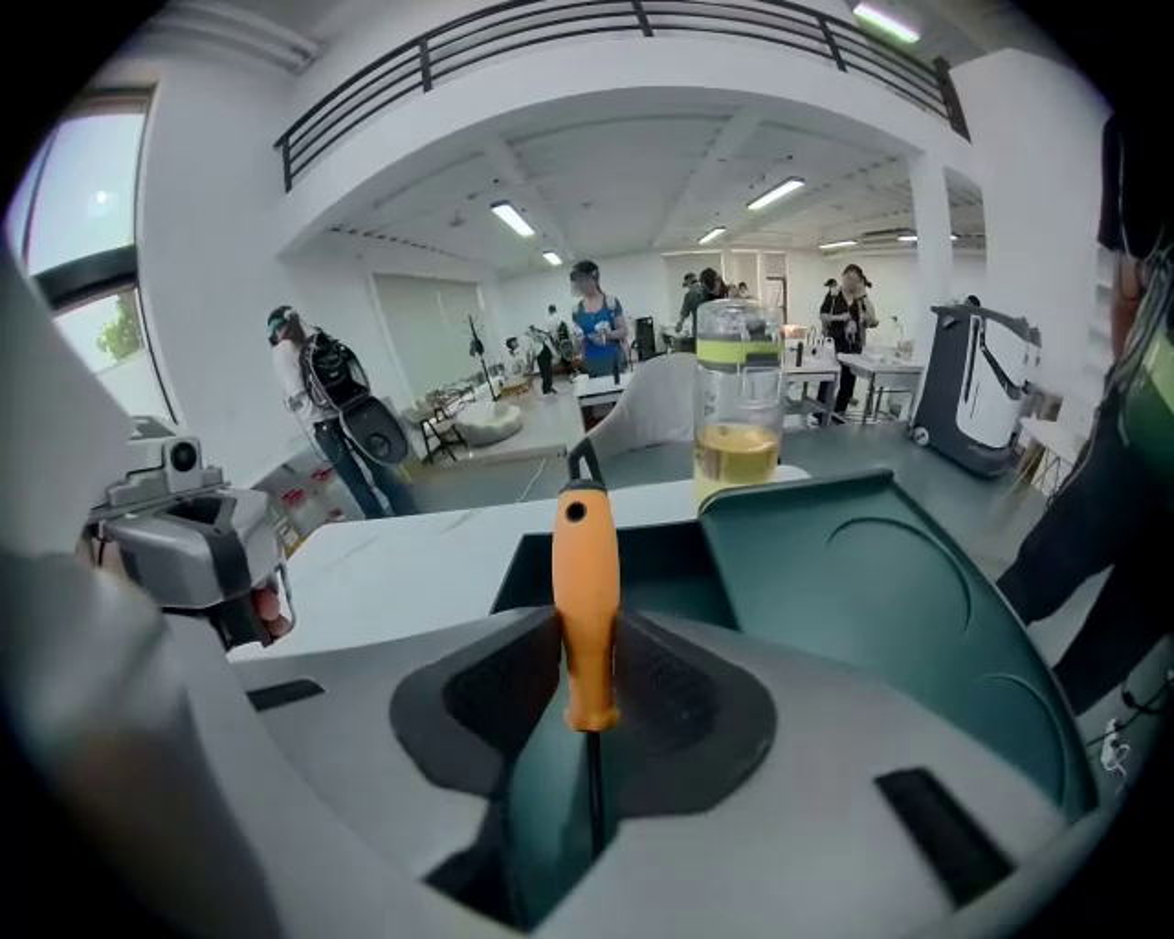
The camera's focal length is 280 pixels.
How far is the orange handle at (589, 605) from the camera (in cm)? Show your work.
Actual size ≈ 2.3 cm
Endpoints: (556, 605), (619, 605)
Size in the image = 619 - 556 = 63 px
Depth = focal length * actual size / size in the image = 280 * 2.3 / 63 = 10.2 cm
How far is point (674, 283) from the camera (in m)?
5.156
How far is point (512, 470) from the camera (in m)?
2.057
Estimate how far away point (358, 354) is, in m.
2.265
